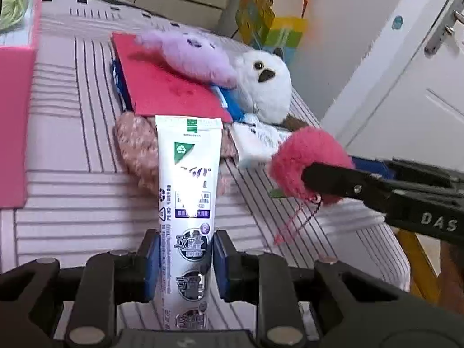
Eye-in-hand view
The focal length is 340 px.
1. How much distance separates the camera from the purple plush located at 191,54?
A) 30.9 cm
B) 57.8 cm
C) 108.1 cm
A
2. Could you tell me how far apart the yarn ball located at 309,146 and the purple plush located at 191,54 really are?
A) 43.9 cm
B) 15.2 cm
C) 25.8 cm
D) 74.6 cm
B
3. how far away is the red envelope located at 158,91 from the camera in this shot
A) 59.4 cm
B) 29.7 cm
B
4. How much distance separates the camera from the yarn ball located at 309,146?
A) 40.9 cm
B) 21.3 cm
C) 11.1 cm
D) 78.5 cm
B
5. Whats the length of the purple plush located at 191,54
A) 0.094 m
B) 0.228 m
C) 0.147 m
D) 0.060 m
A
